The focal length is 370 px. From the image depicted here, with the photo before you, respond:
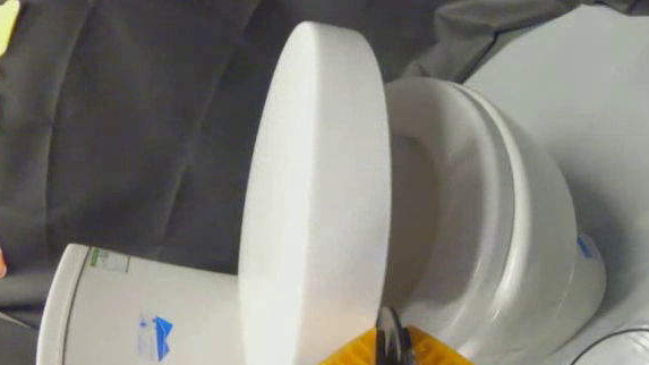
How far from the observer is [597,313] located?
38.7cm

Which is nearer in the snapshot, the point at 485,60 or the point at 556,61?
the point at 556,61

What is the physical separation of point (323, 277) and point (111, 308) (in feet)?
1.593

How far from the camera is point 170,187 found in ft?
3.331

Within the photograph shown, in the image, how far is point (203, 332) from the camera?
49.3 centimetres

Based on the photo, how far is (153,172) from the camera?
3.181 ft

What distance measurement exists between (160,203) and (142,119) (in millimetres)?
297

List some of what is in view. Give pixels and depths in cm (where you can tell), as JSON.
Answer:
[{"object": "toilet lid", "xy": [313, 210]}, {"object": "white tank", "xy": [137, 340], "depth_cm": 42.3}, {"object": "toilet seat", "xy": [460, 159]}, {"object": "rounded bowl", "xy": [528, 249]}]

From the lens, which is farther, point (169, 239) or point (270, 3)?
point (169, 239)

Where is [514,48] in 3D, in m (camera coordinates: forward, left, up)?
(0.736, -0.443, 0.378)

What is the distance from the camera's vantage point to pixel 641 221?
0.377 m

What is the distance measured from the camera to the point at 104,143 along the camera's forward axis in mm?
865

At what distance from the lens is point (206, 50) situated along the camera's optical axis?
85.5 cm

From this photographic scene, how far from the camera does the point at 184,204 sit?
41.82 inches

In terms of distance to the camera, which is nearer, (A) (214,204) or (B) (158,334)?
(B) (158,334)

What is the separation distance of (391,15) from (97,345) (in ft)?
3.412

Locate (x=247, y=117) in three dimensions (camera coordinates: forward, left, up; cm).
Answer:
(100.0, 22.1, 20.8)

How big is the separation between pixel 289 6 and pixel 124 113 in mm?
539
